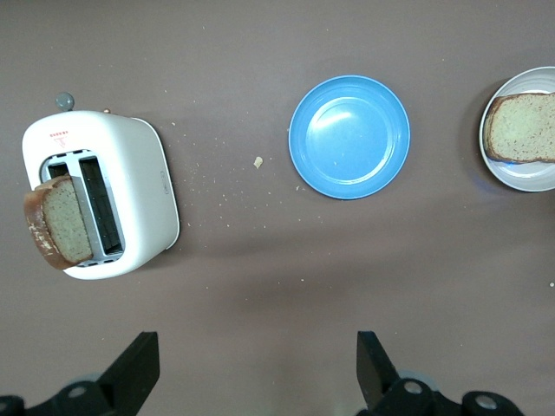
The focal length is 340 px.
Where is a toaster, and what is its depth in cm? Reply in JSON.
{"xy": [110, 153], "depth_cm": 42.3}
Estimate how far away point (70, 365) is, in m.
0.66
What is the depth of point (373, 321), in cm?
62.7
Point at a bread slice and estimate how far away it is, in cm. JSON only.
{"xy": [53, 212], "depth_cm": 38.3}
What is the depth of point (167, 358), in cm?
64.9
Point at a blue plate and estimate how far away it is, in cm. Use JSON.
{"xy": [349, 130], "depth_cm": 56.3}
